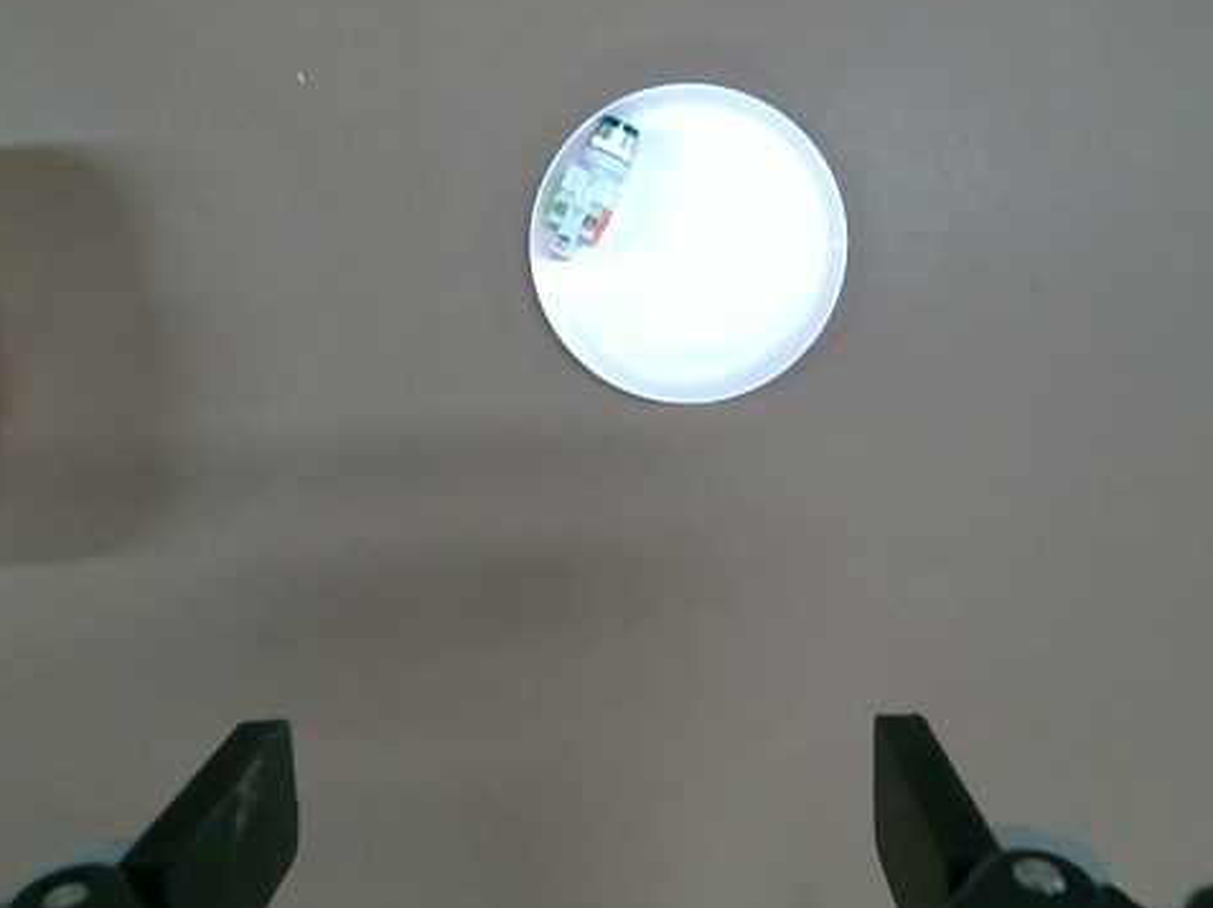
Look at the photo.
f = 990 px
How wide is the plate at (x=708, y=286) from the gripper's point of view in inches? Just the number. 7.3
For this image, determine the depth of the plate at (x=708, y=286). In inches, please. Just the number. 23.2
